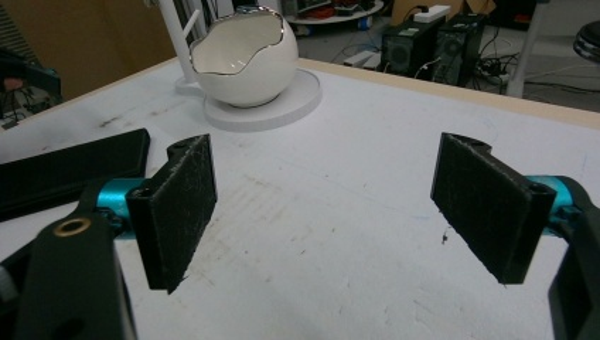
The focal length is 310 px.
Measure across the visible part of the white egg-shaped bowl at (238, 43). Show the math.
Real size ≈ 12.6 cm
Opposite edges: (197, 76), (296, 43)
Apparent size = √((296 − 197)² + (76 − 43)²) = 104 px
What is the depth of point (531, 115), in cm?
33.2
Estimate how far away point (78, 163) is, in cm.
34.0
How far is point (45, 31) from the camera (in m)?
1.50
